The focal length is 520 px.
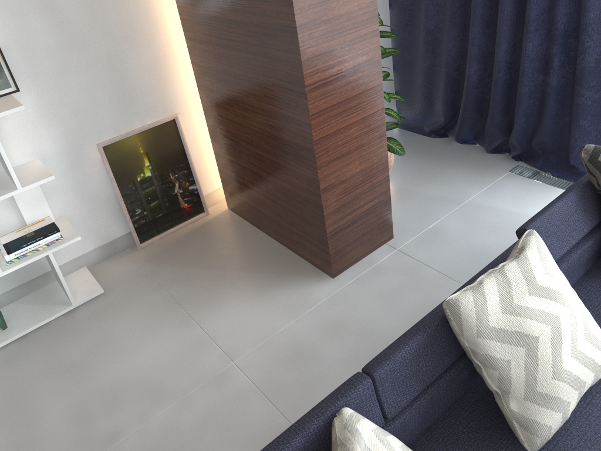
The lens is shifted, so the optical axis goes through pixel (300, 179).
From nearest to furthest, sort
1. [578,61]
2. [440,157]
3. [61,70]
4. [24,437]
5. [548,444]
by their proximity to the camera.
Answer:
1. [548,444]
2. [24,437]
3. [61,70]
4. [578,61]
5. [440,157]

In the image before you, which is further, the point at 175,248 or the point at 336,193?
the point at 175,248

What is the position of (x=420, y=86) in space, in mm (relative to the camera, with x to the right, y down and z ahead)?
(890, -690, 3842)

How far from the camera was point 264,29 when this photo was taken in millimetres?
2216

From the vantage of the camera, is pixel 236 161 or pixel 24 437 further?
pixel 236 161

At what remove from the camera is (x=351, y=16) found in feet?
7.23

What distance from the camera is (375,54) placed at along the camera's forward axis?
236 cm

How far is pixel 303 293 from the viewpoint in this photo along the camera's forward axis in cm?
260

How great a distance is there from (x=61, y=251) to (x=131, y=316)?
640 millimetres

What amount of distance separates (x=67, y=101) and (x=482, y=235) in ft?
7.58

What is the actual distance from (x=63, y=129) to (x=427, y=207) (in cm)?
209

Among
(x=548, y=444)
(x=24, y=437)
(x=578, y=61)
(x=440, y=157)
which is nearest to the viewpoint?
(x=548, y=444)

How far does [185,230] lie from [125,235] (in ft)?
1.17

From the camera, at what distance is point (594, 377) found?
1.53m

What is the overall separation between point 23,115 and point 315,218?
5.08 ft

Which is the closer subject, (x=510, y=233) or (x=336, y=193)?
(x=336, y=193)

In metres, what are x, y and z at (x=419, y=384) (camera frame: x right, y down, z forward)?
(0.34, 0.59, 1.49)

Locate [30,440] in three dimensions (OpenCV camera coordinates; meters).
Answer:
(-1.08, 1.05, 2.08)

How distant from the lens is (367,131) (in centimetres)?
248

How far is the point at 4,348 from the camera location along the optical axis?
257 centimetres

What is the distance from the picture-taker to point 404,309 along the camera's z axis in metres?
2.41

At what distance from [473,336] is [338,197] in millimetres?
1162

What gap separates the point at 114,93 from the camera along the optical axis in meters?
2.84
